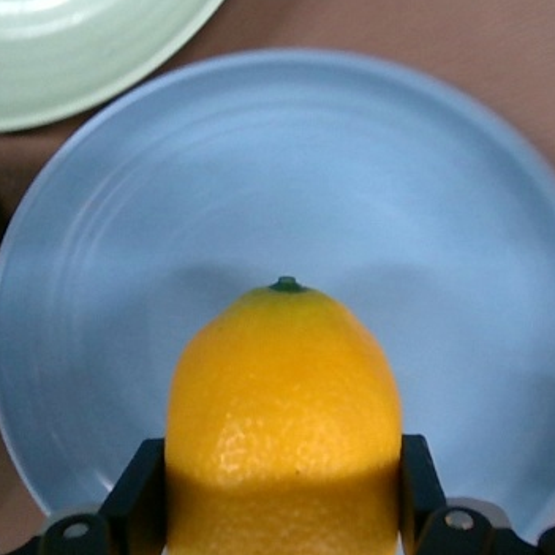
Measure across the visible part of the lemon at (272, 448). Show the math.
True size ~ 5.3 cm
Opposite edges: (165, 448), (400, 448)
Size in the image = 400 - 165 = 235 px
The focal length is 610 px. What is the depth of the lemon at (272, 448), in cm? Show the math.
Distance = focal length * true size / size in the image = 610 * 5.3 / 235 = 13.8 cm
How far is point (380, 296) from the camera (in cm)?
20.3
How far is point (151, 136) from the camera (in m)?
0.18
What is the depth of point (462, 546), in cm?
10.6
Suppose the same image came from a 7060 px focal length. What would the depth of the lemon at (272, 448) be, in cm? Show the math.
Distance = focal length * true size / size in the image = 7060 * 5.3 / 235 = 159.2 cm
